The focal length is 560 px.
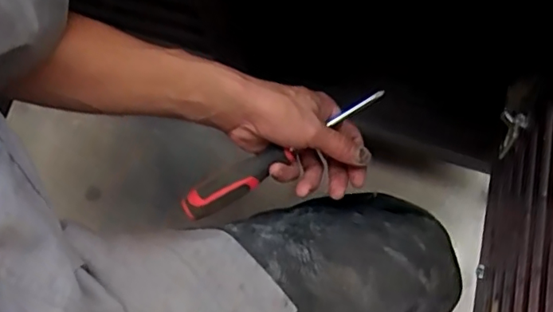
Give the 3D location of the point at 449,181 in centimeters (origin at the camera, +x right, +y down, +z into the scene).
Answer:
(23.8, 3.5, 78.1)

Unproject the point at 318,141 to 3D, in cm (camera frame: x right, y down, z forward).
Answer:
(3.7, -1.3, 49.5)

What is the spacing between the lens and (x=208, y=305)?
0.474 m

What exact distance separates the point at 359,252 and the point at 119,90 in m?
0.257

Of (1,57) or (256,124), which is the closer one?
(1,57)

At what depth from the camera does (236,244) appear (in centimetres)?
50.8

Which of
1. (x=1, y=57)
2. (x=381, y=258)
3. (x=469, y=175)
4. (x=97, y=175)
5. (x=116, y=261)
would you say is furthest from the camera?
(x=97, y=175)

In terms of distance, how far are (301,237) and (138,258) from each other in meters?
0.150

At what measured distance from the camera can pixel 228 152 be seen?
2.655ft

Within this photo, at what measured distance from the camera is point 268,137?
497mm

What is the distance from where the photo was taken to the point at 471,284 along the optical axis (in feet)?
2.489

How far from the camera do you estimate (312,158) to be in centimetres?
53.7

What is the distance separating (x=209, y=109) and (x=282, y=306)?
18.3cm

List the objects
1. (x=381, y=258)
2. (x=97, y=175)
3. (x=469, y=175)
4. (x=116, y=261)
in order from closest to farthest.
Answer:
(x=116, y=261)
(x=381, y=258)
(x=469, y=175)
(x=97, y=175)

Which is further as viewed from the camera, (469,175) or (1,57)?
(469,175)

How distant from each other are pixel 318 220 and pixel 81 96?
245 mm

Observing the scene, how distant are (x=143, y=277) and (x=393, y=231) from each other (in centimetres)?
23.4

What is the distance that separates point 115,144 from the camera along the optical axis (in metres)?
0.867

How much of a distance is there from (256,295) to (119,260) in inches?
4.80

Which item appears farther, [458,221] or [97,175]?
[97,175]

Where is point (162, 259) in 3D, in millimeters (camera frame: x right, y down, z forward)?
(-96, 87, 475)

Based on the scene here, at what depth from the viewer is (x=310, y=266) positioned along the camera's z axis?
50.6 cm

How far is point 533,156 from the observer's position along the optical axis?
20.66 inches
